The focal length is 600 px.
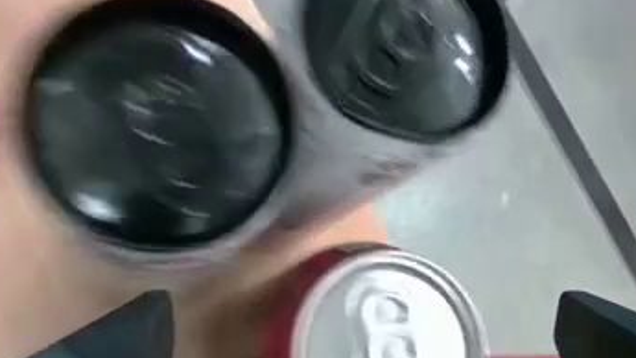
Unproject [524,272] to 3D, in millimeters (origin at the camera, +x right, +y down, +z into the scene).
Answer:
(519, 234, 1487)

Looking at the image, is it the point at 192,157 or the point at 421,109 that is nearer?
the point at 192,157

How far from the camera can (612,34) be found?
180.6 cm

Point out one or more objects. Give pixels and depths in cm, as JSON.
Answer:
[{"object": "red cola can", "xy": [388, 357], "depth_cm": 15.3}]

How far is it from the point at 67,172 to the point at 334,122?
5.6cm

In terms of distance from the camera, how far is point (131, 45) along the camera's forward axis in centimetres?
12.2

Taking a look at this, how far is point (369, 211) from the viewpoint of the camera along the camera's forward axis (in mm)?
304

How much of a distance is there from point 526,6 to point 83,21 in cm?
180.0

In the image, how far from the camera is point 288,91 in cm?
12.8

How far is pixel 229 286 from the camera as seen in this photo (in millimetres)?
267

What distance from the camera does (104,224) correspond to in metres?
0.111

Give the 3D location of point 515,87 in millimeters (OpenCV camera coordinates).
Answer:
(537, -247, 1644)

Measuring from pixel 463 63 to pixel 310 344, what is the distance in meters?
0.078

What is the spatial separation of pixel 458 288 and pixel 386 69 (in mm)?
66

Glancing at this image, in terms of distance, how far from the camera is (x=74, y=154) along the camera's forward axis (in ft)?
0.372

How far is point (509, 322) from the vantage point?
4.711ft

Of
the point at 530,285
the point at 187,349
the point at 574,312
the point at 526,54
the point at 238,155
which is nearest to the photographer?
the point at 574,312
